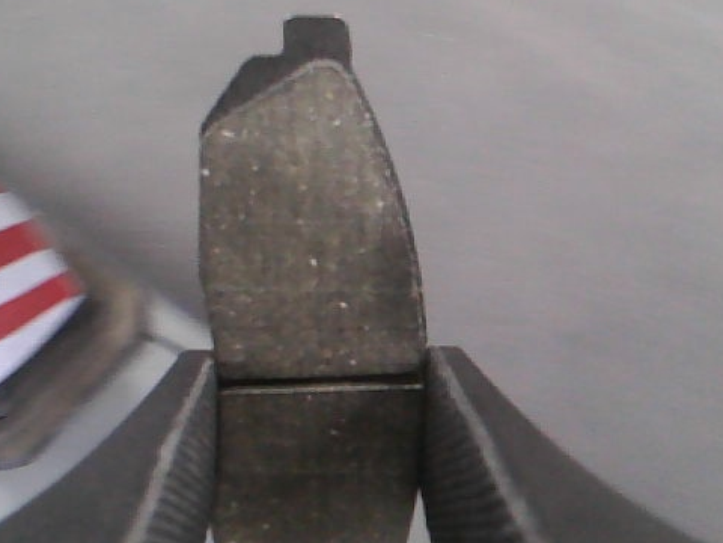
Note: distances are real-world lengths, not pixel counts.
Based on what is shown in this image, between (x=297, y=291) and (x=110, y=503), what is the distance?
2.03 inches

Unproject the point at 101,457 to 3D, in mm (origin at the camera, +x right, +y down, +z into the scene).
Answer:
(-29, 21, 85)

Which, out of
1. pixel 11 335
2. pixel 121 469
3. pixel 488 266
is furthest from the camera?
pixel 11 335

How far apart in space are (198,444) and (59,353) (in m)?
0.90

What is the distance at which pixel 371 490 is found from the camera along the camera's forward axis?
0.421 ft

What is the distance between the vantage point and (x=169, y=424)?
9.1 centimetres

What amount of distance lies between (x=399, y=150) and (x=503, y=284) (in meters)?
0.10

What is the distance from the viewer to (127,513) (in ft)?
0.24

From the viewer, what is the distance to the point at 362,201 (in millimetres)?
119

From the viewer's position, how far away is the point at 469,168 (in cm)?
44.2

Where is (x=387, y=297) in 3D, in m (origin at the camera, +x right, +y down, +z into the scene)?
(0.004, 0.004, 0.121)

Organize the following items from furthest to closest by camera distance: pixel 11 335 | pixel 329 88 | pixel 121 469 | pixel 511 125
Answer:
pixel 11 335 → pixel 511 125 → pixel 329 88 → pixel 121 469

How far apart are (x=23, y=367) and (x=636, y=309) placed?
2.467 ft

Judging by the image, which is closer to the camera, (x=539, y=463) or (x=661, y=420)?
(x=539, y=463)

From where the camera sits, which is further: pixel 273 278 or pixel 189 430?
pixel 273 278

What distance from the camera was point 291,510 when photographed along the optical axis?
129 millimetres

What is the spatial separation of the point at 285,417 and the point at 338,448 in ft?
0.03

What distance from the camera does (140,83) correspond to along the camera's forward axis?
447 mm

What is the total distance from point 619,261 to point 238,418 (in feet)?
1.11

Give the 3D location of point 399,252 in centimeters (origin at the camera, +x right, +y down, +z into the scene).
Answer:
(0.6, -0.3, 12.0)

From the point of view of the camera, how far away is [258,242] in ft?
0.39

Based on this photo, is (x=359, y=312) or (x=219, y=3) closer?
(x=359, y=312)

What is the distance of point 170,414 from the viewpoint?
0.09m
